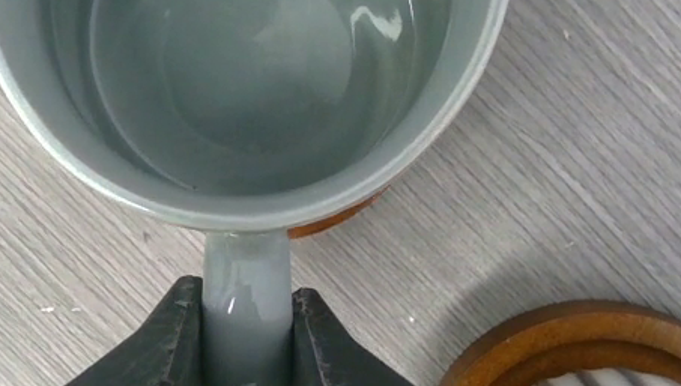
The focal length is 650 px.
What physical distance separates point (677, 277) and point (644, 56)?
71 mm

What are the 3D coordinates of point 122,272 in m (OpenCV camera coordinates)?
(-0.078, 0.029, 0.225)

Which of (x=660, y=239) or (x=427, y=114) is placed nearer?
(x=427, y=114)

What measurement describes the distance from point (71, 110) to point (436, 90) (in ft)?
0.22

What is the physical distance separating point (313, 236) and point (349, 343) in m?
0.11

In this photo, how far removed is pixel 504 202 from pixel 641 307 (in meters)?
0.06

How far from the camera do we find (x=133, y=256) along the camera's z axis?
0.22 metres

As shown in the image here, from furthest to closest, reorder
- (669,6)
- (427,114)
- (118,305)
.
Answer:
(118,305)
(669,6)
(427,114)

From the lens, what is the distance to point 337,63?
0.501 ft

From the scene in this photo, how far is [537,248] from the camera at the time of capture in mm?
220

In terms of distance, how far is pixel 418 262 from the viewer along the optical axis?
22.2cm

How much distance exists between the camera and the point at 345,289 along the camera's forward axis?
224 millimetres

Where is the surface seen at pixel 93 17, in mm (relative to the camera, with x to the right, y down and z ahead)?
(-57, -40, 145)

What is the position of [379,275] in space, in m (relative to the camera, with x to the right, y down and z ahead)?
(0.013, 0.028, 0.223)

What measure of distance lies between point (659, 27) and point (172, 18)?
144 millimetres

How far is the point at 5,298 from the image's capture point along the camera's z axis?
228 mm

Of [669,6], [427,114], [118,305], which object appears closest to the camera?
[427,114]

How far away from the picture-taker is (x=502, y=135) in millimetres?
213

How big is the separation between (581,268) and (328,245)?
8.2 cm

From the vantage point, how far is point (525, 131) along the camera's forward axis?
0.21 m

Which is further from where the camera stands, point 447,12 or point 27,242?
point 27,242

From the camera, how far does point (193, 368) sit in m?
0.11

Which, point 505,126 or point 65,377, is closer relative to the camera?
point 505,126
